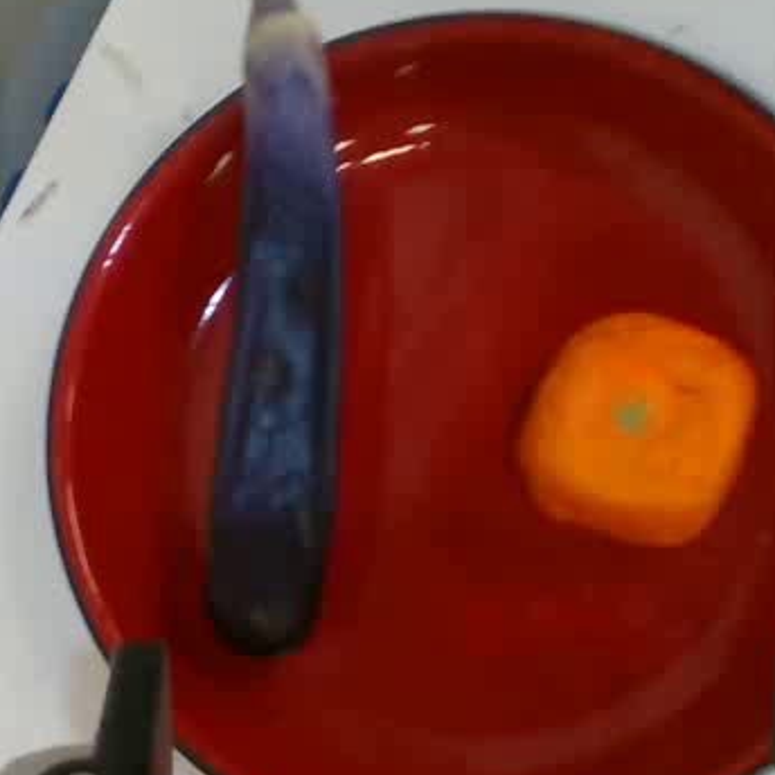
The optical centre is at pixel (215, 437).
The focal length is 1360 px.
- In the camera's frame, with x right, y down, z forward, what is the (x, y, z) position of the eggplant in m?
= 0.017, 0.007, 0.383
